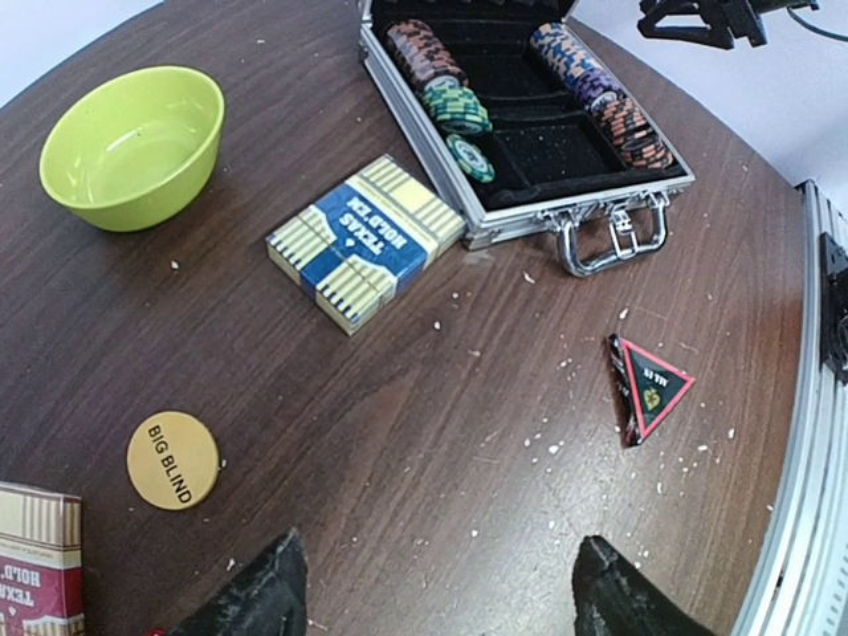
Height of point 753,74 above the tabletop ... 2.8 inches
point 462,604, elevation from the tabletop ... 0.0 inches
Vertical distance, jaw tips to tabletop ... 4.4 inches
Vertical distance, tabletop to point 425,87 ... 1.3 inches
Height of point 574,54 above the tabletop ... 1.7 inches
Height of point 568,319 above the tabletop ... 0.0 inches
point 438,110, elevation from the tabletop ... 1.3 inches
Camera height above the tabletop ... 8.4 inches
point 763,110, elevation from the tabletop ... 1.6 inches
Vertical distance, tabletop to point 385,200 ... 0.8 inches
